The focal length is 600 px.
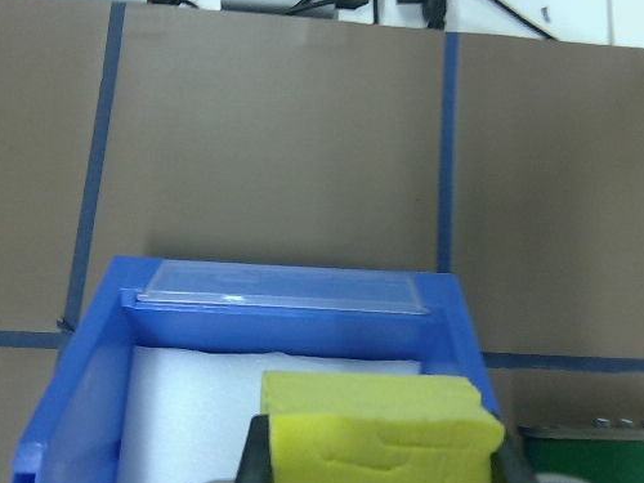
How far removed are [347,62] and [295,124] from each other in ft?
0.210

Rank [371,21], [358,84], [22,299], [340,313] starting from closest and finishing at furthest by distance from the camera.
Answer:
[340,313] < [22,299] < [358,84] < [371,21]

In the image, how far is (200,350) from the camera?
0.373 m

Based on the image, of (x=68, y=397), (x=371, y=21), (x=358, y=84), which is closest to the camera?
(x=68, y=397)

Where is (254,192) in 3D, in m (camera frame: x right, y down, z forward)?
(-0.048, -0.035, 0.425)

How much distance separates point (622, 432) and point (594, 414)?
73mm

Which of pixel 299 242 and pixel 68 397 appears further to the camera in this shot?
pixel 299 242

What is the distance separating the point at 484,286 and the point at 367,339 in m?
0.113

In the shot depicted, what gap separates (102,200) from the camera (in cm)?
41.7

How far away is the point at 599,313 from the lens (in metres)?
0.425

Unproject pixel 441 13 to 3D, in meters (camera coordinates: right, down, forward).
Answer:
(0.099, -0.189, 0.491)

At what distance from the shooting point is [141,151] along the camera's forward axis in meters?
0.426

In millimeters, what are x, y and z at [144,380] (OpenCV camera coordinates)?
(-107, 84, 361)

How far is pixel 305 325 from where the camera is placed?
352 millimetres

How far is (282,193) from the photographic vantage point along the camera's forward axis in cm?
42.6

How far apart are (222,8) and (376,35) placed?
127mm

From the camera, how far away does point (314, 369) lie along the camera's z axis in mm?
371

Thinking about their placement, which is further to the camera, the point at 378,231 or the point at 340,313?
the point at 378,231

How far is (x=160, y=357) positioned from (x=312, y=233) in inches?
5.20

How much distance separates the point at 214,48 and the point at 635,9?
0.361 m

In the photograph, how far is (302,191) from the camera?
1.403 ft

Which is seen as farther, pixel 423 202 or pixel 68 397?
pixel 423 202

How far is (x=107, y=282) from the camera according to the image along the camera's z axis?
1.142 feet
